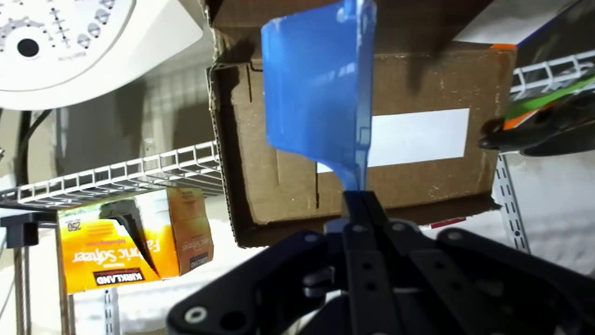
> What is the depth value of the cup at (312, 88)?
0.162 m
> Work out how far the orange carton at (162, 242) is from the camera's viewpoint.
0.488 m
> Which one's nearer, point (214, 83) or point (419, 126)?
point (214, 83)
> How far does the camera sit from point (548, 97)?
0.367 m
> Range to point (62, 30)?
0.467 m
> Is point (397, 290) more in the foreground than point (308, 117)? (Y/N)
Y
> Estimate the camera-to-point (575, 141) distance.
0.484 m
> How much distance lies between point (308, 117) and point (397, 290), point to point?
0.095 m
